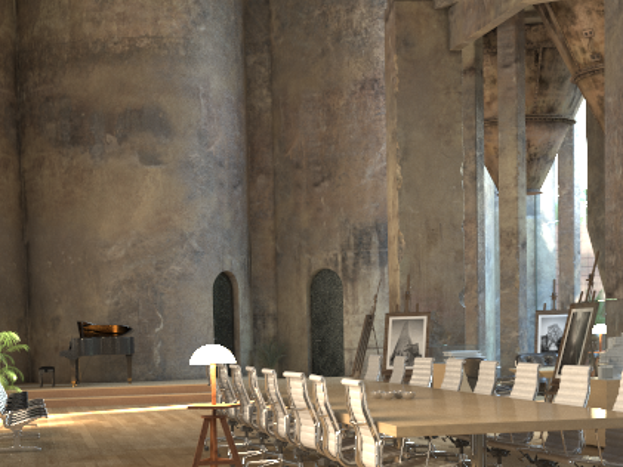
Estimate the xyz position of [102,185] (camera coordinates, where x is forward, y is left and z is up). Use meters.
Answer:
(27.08, 4.31, 1.00)

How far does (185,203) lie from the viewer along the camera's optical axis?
90.0ft

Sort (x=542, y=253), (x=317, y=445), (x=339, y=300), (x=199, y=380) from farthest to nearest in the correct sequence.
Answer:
(x=542, y=253), (x=339, y=300), (x=199, y=380), (x=317, y=445)

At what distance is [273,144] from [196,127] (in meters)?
2.59

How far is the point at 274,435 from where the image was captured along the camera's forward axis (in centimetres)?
1146

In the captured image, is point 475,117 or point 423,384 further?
point 475,117

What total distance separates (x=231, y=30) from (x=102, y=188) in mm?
4554

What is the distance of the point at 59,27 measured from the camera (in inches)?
1085

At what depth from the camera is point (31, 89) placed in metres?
28.0

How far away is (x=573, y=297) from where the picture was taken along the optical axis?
26001mm

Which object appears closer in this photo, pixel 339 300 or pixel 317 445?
pixel 317 445

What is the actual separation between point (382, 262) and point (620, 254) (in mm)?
13220

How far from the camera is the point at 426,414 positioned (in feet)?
28.4

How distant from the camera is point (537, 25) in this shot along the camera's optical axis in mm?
23253

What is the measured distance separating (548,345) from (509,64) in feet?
19.2

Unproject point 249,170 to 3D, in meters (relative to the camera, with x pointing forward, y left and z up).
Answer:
(29.62, 1.40, 1.38)

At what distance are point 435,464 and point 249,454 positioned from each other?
447 centimetres

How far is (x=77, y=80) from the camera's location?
27.3 meters

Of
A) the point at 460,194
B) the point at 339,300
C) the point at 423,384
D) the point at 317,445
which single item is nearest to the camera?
the point at 317,445

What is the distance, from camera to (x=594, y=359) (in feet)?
174

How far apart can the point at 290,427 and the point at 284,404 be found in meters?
0.89

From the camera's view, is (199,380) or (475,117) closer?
(475,117)

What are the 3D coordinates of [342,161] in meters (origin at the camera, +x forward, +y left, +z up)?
(28.45, -0.63, 1.48)
